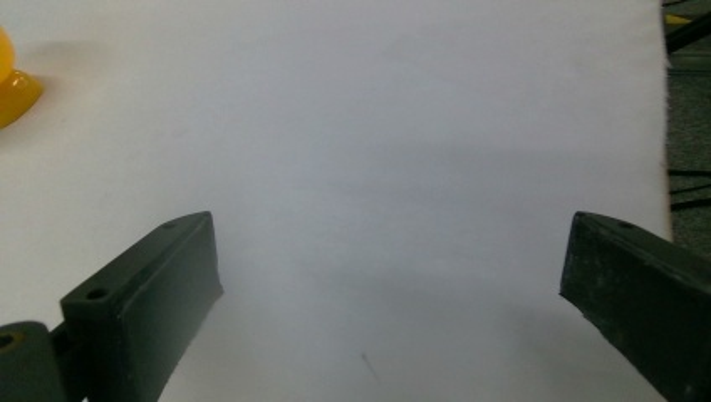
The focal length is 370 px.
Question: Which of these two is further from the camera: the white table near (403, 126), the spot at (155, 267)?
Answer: the white table near (403, 126)

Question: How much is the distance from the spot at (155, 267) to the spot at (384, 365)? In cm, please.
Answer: approx. 8.2 centimetres

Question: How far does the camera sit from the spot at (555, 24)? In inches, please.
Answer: approx. 8.0 inches

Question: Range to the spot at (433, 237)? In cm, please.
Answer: approx. 14.3 centimetres

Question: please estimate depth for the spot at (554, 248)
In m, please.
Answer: approx. 0.132 metres

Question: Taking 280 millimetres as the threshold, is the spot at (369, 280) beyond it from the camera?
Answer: nope

